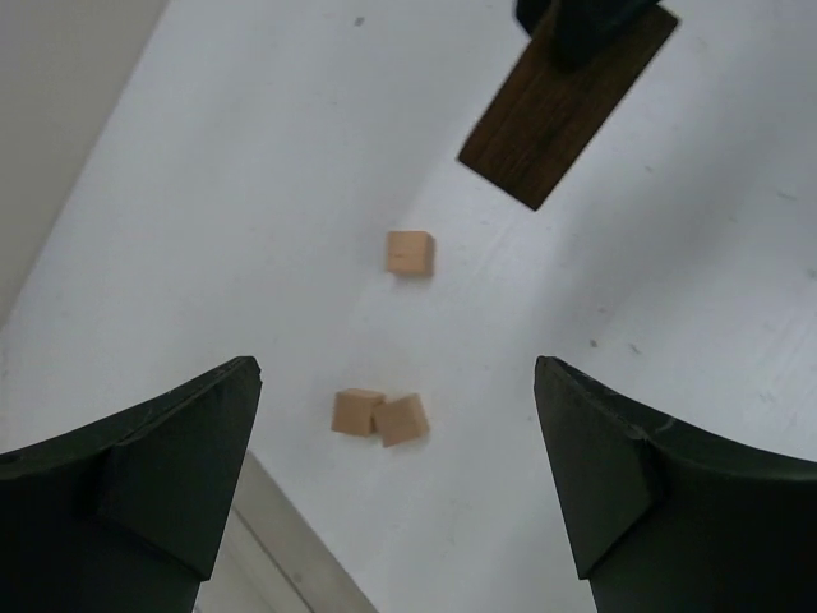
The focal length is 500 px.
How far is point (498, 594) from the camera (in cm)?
36.4
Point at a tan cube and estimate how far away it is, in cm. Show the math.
Pixel: (401, 422)
Endpoints: (376, 428), (424, 413)
Span in the image = sqrt((424 - 376)^2 + (428 - 413)^2) = 50 px
Physical span ≈ 3.6 cm
Distance from the camera = focal length * physical span / span in the image = 500 * 3.6 / 50 = 36.0 cm
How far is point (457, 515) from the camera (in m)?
0.375
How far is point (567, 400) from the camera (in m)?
0.118
